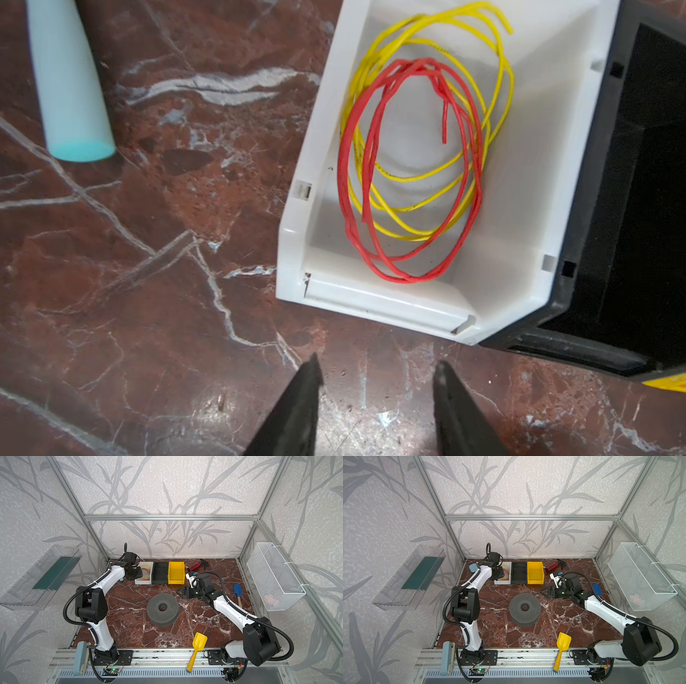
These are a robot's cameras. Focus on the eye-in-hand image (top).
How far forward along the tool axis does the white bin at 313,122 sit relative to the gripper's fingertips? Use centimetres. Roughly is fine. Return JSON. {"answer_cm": 6}
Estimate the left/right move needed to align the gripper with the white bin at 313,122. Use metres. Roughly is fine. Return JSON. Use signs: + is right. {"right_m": -0.02}
